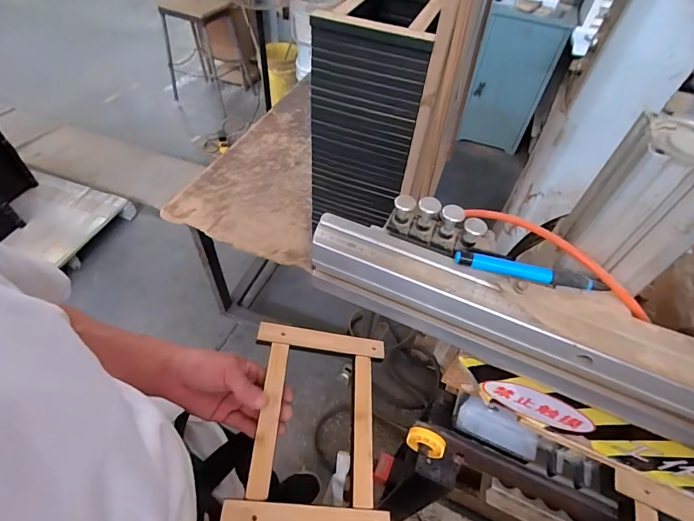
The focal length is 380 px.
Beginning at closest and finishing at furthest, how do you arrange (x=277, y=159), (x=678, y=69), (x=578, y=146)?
(x=678, y=69), (x=578, y=146), (x=277, y=159)

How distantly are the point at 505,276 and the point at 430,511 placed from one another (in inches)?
29.26

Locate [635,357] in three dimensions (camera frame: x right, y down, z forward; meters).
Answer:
(0.217, 0.073, 0.285)

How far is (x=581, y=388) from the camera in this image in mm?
336

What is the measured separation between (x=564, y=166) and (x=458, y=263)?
636mm

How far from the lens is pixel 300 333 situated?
0.535m

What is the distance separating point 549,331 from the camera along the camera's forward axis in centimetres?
29.7

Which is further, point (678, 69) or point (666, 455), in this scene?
point (678, 69)

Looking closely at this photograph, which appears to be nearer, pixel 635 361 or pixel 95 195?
pixel 635 361

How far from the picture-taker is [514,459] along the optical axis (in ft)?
1.544

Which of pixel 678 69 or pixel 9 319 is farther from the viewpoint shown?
pixel 678 69

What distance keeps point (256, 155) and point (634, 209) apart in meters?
1.319

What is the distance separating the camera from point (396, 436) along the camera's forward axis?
4.718ft

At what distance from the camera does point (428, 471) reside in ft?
1.728

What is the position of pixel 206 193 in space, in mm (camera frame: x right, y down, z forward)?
(-463, -221, 1247)

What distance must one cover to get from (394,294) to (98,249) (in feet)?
8.387

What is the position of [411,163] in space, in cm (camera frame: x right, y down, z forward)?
(11.8, -17.5, 68.3)

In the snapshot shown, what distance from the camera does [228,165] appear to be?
1.369 meters

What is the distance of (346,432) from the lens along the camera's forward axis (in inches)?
58.25

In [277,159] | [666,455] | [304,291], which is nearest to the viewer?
[666,455]

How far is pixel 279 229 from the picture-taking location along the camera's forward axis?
1.165 metres

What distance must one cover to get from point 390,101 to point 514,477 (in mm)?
563

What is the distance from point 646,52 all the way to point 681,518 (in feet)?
2.166
